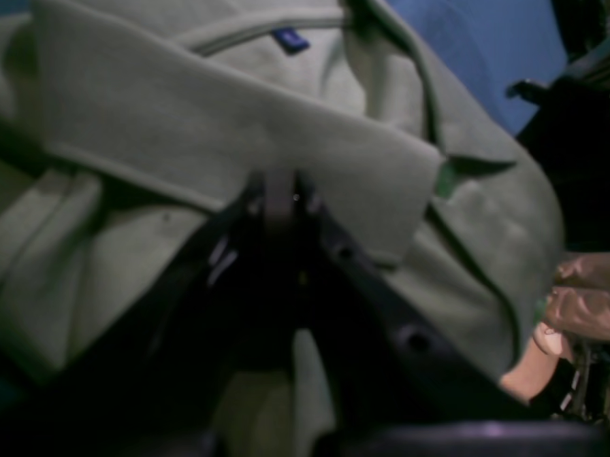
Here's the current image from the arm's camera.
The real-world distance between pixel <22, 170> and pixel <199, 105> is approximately 0.057 meters.
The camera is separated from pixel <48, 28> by 0.103 meters.
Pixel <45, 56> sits 0.104 meters from the camera.
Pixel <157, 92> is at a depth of 0.109 meters.
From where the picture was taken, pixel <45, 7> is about 0.102 meters away.
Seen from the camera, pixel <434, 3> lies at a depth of 0.265 meters.
